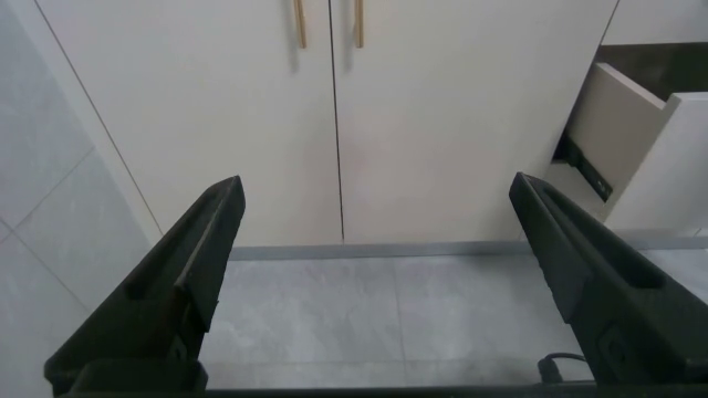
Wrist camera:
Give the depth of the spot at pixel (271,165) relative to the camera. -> Approximately 68.5cm.
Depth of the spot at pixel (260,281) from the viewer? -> Approximately 91.6cm.
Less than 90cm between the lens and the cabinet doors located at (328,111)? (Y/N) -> Y.
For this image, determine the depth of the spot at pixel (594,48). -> Approximately 55.5cm.
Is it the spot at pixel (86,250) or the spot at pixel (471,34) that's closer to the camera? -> The spot at pixel (471,34).
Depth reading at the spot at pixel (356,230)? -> Approximately 82.4cm.
